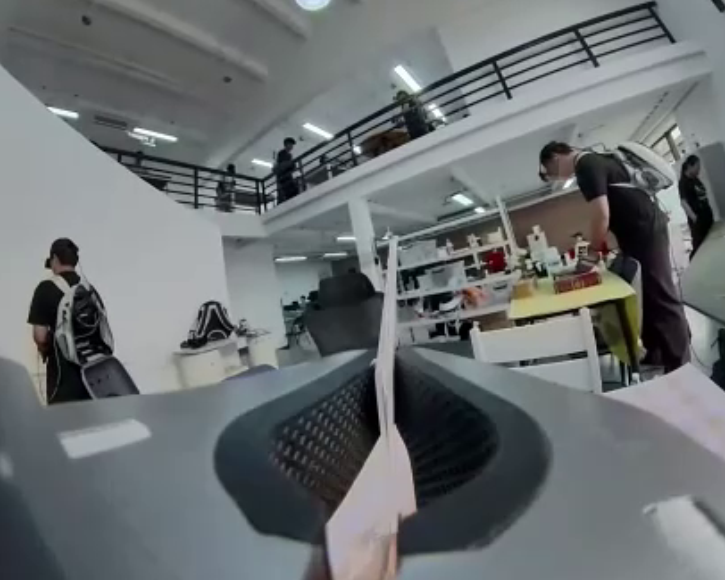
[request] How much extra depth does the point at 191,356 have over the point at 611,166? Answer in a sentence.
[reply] Relative to the camera, the point at 191,356 is deeper than the point at 611,166 by 1.42m.
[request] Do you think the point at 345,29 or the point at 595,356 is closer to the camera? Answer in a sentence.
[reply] For the point at 345,29 versus the point at 595,356, closer to the camera is the point at 595,356.
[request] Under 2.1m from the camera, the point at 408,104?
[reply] No
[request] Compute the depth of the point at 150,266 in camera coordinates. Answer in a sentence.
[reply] In this image, the depth of the point at 150,266 is roughly 2.47m.
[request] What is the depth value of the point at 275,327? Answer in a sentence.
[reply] In this image, the depth of the point at 275,327 is roughly 6.47m.
